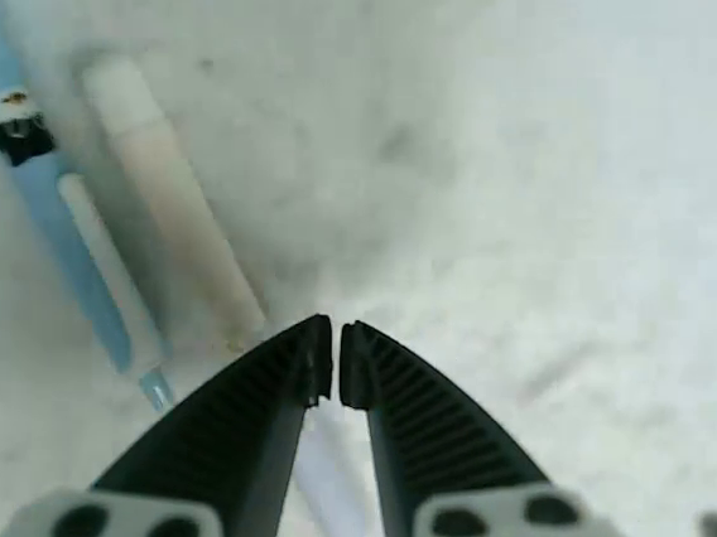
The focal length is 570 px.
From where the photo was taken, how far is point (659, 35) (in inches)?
4.93

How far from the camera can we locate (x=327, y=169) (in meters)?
0.134

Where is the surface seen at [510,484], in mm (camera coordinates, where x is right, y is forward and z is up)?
(23, 86, -33)

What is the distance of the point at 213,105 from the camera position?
0.423 ft

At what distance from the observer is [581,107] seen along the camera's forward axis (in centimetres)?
12.9

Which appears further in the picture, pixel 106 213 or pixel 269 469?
pixel 106 213

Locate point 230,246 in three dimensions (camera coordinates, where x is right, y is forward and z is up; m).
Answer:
(-0.032, 0.140, 0.005)

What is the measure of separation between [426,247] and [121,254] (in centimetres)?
7.5

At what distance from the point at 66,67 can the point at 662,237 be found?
145 millimetres

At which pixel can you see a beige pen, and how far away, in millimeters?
(172, 197), 132 millimeters

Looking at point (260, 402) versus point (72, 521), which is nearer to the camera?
point (72, 521)

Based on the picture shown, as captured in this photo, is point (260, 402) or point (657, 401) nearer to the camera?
point (260, 402)

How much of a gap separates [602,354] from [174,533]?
4.65 inches

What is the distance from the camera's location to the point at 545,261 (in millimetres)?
142

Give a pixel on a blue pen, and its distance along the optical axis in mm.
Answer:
(71,211), 131 mm

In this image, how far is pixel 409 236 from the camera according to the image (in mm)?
139

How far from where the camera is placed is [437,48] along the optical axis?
0.411 ft

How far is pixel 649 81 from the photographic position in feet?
0.420

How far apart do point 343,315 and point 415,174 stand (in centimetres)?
4.1
